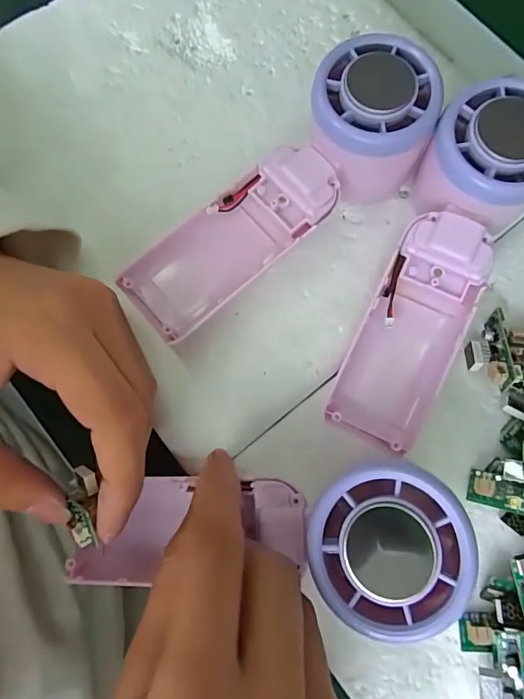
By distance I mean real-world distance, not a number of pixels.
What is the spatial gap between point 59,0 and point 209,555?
30.7cm

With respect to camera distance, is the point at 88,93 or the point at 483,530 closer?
the point at 483,530

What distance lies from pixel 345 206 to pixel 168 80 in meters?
0.124

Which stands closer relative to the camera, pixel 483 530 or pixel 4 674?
pixel 483 530

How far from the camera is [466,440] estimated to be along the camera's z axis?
8.54 inches

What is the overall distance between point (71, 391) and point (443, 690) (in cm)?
19.4

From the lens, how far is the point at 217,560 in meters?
0.151

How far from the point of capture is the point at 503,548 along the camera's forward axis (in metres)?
0.213

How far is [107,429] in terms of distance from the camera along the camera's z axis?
16.5 cm

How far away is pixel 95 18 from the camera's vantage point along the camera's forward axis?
0.264m

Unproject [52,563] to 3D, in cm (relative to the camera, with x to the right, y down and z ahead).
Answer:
(-12.5, 12.6, 30.2)

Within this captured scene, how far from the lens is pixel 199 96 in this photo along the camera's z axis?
0.255m

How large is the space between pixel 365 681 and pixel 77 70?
332 millimetres

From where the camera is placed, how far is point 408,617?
157mm

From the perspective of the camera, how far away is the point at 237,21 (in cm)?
26.1

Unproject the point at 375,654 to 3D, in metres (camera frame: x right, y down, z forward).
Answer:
(0.049, 0.127, 0.208)

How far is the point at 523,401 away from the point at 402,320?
2.71 inches

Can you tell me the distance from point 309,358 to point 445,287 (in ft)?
0.233

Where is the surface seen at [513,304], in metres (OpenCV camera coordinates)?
(0.128, -0.025, 0.233)

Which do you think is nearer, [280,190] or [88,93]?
[280,190]

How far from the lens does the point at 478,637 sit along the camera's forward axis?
0.199 meters
